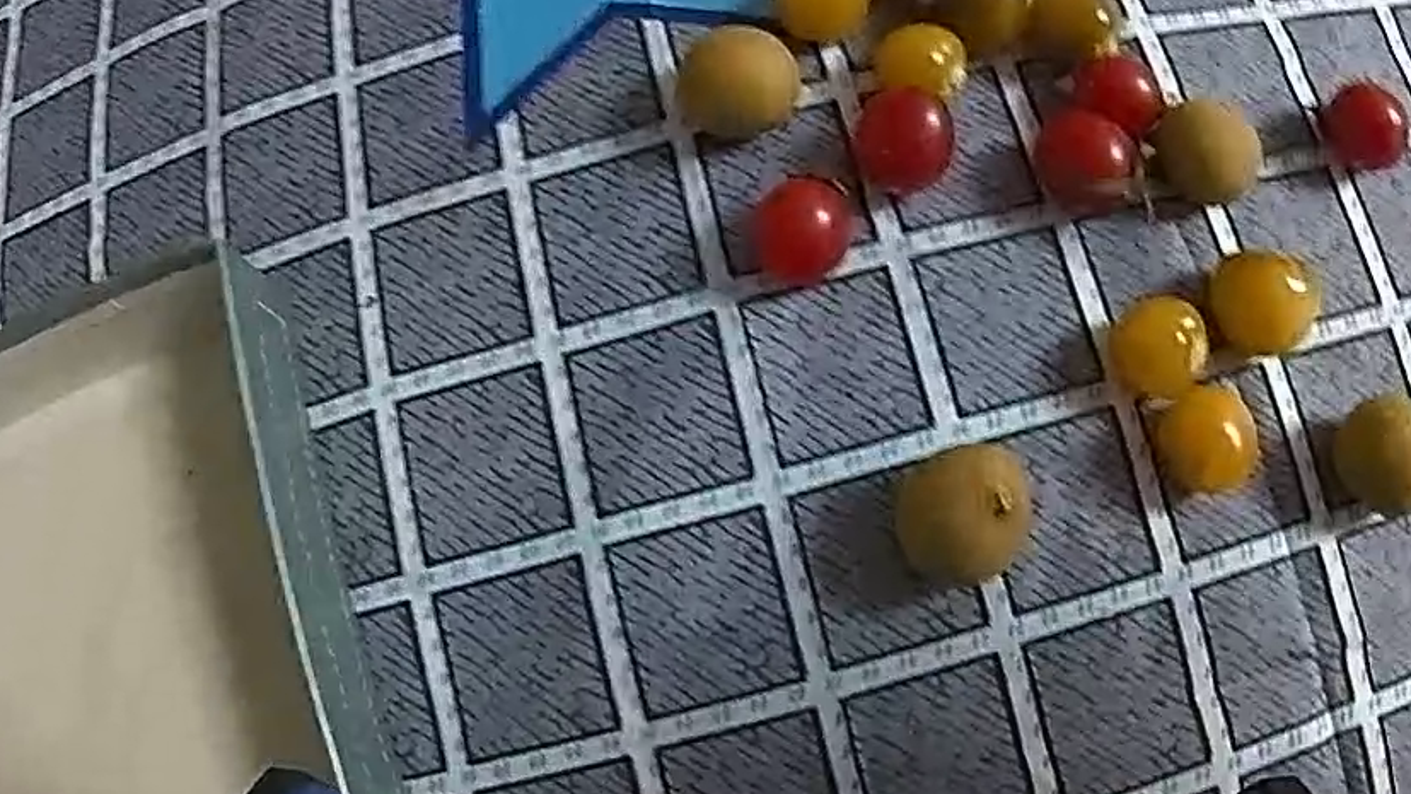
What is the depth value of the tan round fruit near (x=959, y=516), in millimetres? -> 193
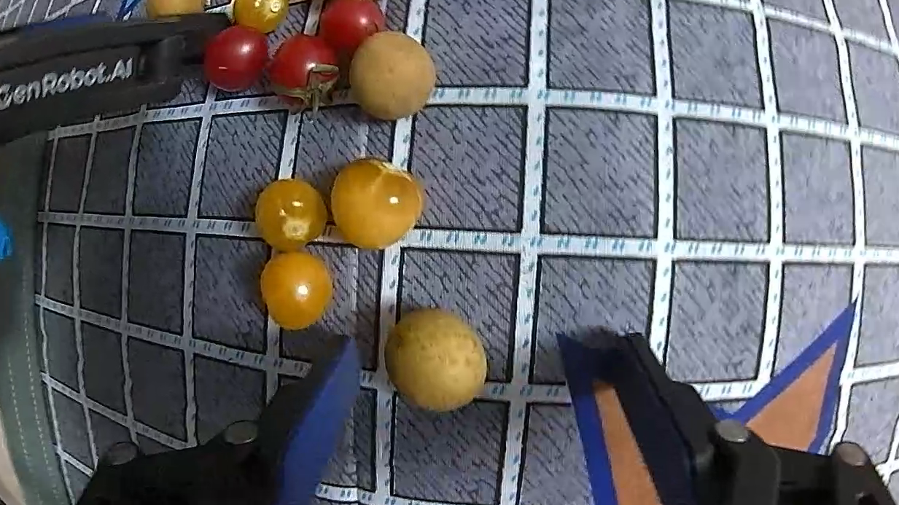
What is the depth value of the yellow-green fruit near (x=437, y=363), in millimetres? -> 104
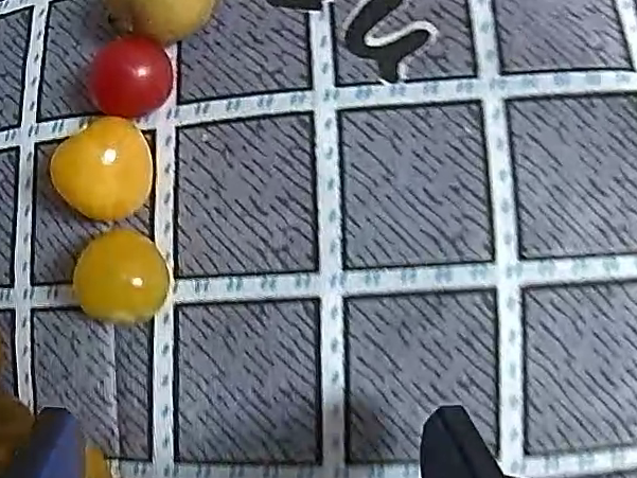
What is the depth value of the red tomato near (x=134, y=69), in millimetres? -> 144
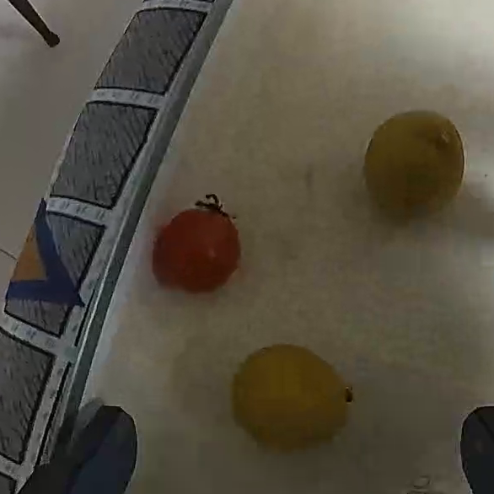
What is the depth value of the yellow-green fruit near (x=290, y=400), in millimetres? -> 113
